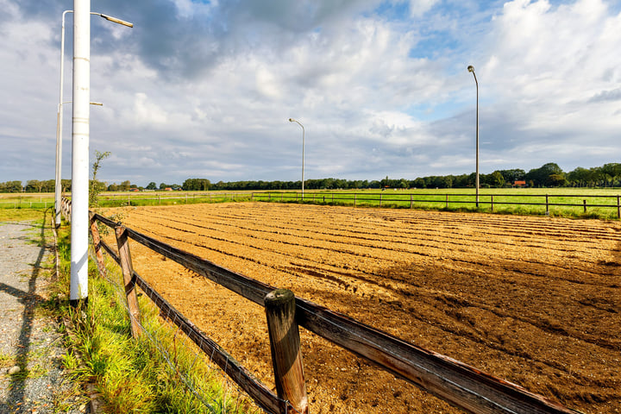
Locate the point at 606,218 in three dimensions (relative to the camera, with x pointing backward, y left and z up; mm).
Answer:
(-16141, -15843, -623)

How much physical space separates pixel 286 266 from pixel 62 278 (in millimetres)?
4501

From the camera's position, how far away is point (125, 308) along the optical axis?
13.1 feet

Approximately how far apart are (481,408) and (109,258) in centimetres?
830

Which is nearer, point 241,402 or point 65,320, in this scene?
point 241,402

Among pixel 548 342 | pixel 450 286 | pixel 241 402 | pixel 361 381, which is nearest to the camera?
pixel 241 402

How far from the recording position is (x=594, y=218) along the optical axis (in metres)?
16.6

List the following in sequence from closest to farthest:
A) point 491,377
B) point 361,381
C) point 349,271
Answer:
1. point 491,377
2. point 361,381
3. point 349,271

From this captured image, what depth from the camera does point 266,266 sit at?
763 cm

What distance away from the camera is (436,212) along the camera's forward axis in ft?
72.7

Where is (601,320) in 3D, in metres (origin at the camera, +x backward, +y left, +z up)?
(-4.55, -4.38, -1.71)

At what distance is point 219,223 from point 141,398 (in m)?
14.4

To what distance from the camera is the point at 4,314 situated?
4.13m

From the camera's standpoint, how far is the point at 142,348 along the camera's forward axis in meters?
3.21

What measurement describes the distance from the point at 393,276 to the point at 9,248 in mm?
10816

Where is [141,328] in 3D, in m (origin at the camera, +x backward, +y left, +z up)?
(-3.30, 1.84, -1.32)

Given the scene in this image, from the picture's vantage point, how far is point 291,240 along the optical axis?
11.3 metres

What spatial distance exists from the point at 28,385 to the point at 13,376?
276 millimetres

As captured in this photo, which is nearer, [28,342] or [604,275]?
[28,342]

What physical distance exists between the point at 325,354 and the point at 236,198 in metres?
40.0

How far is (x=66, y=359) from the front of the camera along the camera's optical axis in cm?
296

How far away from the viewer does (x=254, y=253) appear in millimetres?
9164

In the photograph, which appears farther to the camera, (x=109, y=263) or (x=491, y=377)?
(x=109, y=263)
